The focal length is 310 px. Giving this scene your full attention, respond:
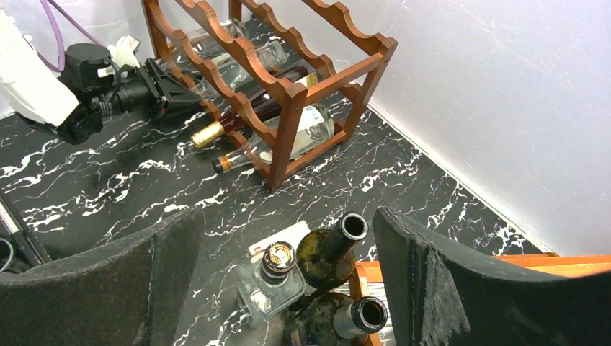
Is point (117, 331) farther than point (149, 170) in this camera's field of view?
No

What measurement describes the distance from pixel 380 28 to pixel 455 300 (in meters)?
0.724

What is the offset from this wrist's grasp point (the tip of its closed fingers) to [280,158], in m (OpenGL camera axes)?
(-0.034, 0.047, -0.369)

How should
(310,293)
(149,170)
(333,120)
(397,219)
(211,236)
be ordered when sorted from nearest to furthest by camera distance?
(397,219) < (310,293) < (211,236) < (149,170) < (333,120)

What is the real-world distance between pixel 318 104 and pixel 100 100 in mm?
395

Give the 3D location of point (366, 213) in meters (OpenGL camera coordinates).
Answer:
(0.123, -0.077, -0.640)

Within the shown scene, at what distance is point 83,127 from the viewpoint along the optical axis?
19.02 inches

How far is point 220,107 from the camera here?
0.707 m

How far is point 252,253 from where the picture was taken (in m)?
0.519

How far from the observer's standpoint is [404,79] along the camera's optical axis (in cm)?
71.8

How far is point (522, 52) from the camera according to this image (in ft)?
1.758

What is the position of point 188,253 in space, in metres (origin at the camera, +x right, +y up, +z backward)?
(-0.048, -0.032, -0.128)

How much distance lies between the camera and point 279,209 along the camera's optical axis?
60.8 cm

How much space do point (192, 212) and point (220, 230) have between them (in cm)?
45.1

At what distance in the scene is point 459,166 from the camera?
73.3cm

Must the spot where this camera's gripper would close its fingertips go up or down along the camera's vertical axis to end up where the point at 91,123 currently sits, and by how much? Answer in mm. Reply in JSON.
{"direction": "up", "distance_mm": 102}

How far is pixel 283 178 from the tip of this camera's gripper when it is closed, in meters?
0.455

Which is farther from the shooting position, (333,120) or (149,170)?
(333,120)

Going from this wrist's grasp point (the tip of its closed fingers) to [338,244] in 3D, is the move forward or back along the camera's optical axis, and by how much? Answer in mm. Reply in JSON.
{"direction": "forward", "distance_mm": 161}

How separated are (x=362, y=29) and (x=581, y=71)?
1.378ft

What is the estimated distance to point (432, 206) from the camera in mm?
681

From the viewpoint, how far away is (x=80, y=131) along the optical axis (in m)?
0.482

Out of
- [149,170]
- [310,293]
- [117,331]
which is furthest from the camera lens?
[149,170]

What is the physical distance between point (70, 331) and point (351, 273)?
0.368 metres

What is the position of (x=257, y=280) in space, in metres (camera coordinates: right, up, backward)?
(-0.052, -0.112, -0.334)

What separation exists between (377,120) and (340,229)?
54.6 centimetres

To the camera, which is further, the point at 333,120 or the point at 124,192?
the point at 333,120
